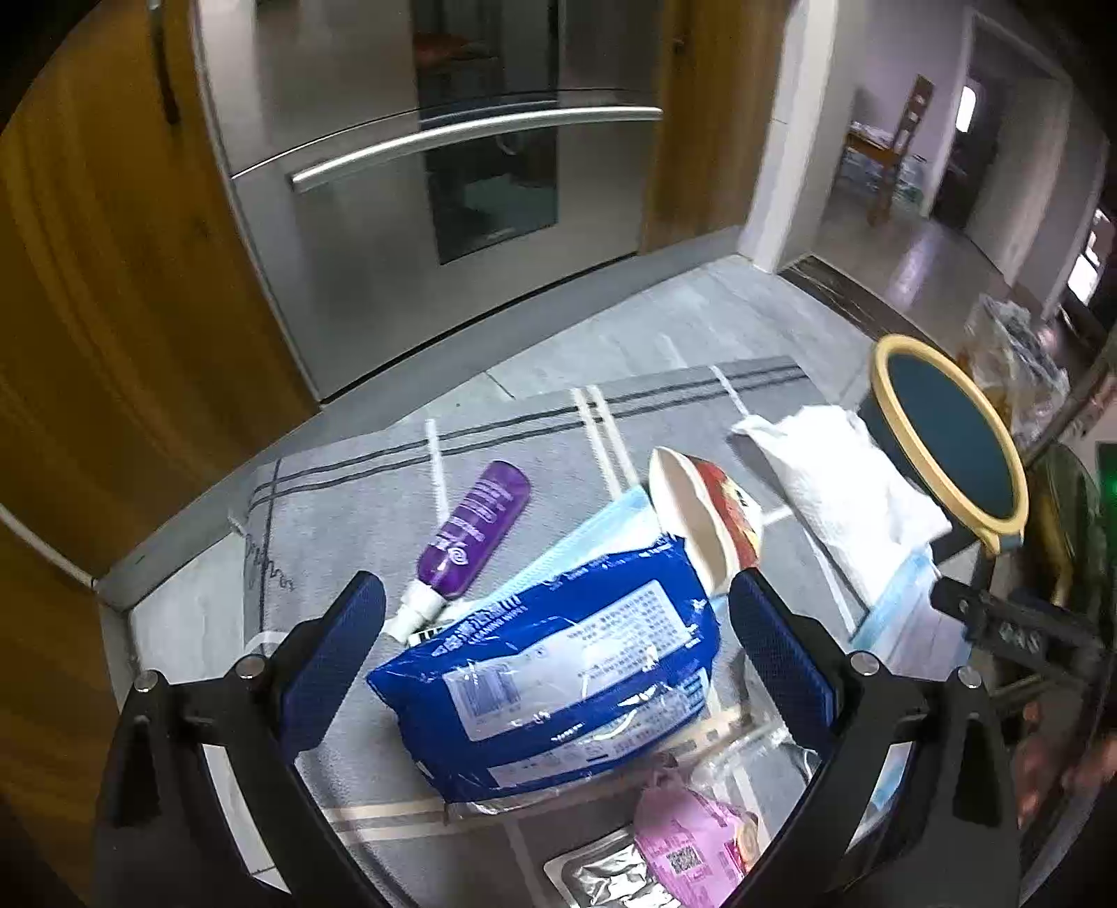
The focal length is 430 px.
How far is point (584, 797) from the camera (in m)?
0.179
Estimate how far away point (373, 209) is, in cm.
37.4
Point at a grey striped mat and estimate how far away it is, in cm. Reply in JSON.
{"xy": [531, 448], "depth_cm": 31.2}
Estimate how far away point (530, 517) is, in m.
0.281
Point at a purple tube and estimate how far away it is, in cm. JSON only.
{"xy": [472, 535], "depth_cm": 24.3}
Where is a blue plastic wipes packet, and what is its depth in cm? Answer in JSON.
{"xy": [559, 671], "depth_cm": 18.5}
